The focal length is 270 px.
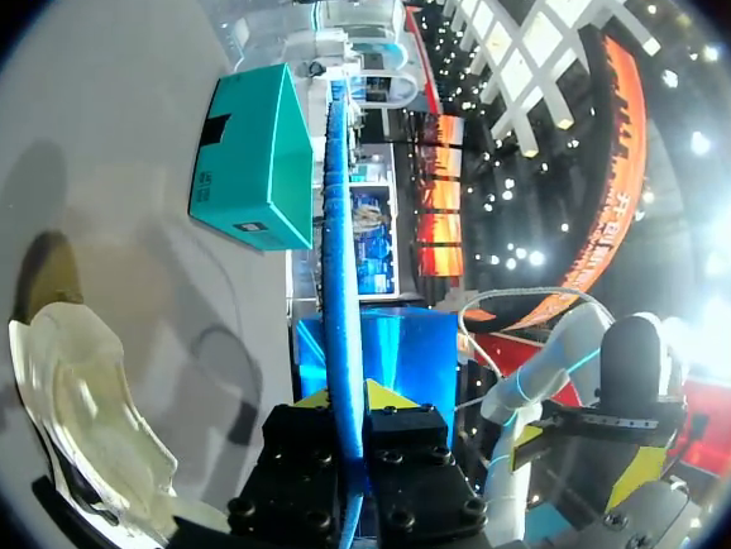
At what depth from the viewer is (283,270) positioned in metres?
0.931

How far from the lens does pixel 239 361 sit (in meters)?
0.516

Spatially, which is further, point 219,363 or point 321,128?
point 321,128

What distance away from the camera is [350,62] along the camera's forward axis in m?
4.190

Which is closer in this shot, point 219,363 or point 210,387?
point 210,387

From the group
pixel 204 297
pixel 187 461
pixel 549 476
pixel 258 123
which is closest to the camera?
pixel 187 461

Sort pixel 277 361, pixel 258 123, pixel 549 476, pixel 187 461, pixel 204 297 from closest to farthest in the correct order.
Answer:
pixel 187 461 → pixel 258 123 → pixel 204 297 → pixel 277 361 → pixel 549 476

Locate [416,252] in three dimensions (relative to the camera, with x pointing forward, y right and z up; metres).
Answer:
(6.769, 1.307, 0.571)

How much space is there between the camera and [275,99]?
358 millimetres

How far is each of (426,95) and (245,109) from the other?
7.723 m

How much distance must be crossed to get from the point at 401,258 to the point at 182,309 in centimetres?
652.7

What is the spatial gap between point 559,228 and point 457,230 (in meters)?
2.973

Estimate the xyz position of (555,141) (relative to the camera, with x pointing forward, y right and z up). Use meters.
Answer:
(3.932, 3.856, 2.771)

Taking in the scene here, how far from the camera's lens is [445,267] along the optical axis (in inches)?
271.66

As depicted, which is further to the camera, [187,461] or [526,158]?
[526,158]

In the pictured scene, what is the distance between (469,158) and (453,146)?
580 mm

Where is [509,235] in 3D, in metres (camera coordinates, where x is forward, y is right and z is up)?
(5.658, 3.388, 0.938)

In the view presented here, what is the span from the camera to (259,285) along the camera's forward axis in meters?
0.683

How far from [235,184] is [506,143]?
699.3 cm

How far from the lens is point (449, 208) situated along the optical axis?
22.364ft

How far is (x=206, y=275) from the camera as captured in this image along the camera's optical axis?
1.342ft

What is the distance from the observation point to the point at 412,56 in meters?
4.362

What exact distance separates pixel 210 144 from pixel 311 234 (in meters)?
0.391
